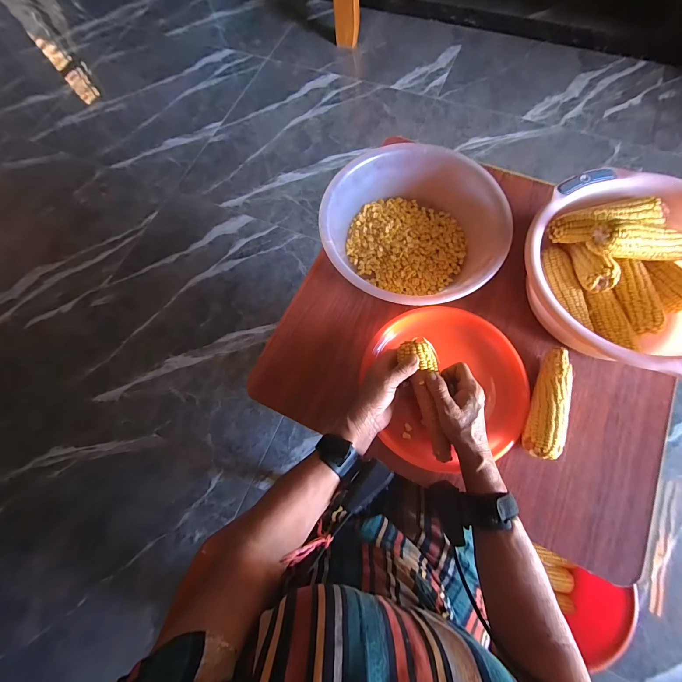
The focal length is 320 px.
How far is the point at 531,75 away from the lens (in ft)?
4.349

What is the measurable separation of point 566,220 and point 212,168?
1205 mm

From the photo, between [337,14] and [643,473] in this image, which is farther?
[337,14]

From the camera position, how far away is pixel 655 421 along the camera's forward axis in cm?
45.3

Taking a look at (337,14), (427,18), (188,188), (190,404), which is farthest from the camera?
(427,18)

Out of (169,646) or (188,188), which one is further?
(188,188)

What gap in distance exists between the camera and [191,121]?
126.0 centimetres

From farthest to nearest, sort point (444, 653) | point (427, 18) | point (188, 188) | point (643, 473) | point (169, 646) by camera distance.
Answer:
1. point (427, 18)
2. point (188, 188)
3. point (643, 473)
4. point (444, 653)
5. point (169, 646)

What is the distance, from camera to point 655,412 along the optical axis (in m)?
0.459

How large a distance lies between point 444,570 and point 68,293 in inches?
49.66

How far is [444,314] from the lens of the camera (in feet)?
1.640

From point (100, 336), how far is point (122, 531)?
57.2 centimetres

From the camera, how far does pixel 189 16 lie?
4.919 feet

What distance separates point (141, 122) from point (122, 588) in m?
1.575

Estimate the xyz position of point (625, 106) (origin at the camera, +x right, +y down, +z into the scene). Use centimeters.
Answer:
(112.9, -93.1, 125.5)

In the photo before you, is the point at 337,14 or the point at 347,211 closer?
the point at 347,211

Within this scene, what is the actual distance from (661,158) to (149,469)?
208.9cm

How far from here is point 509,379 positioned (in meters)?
0.461

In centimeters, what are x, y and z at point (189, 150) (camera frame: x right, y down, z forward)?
(-58.4, -73.5, 122.3)

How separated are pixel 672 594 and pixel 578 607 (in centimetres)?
28.9

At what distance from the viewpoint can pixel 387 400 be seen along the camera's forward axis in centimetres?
41.4

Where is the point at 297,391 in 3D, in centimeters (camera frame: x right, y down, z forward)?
(-6.8, 7.9, 49.8)

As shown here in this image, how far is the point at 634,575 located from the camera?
398 mm
